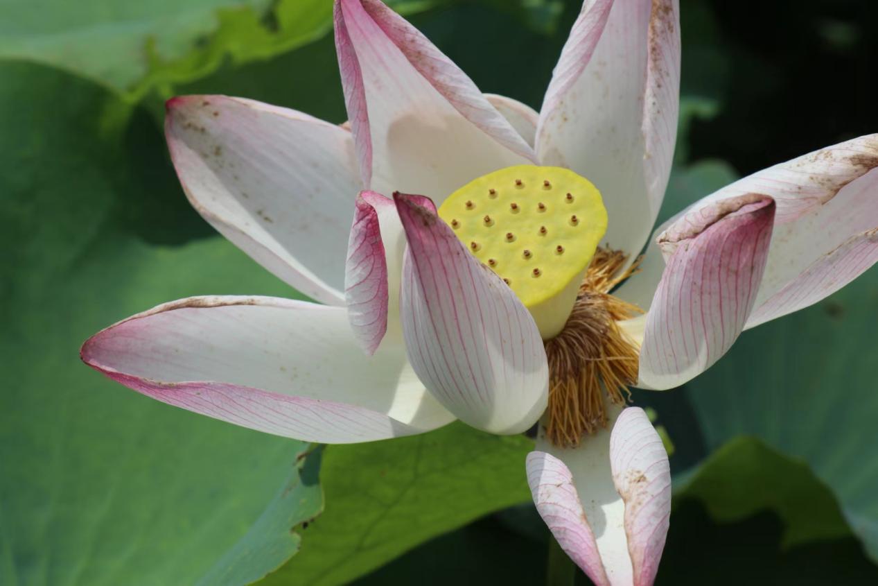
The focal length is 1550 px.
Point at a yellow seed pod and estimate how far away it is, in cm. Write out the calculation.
Pixel: (532, 234)
Endpoints: (485, 176), (578, 290)
Size in the image = sqrt((578 - 485)^2 + (290 - 176)^2) = 147 px
Actual size: about 3.3 cm
Distance from the camera = focal length * actual size / size in the image = 1550 * 3.3 / 147 = 34.8 cm
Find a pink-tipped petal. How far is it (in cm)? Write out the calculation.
Pixel: (268, 368)
Endpoints: (91, 336), (452, 415)
Size in the image = sqrt((452 - 91)^2 + (415 - 336)^2) = 370 px
Actual size: about 8.0 cm
Distance from the camera = focal length * actual size / size in the image = 1550 * 8.0 / 370 = 33.5 cm
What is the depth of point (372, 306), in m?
0.319
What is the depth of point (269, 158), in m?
0.370
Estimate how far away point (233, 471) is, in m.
0.401
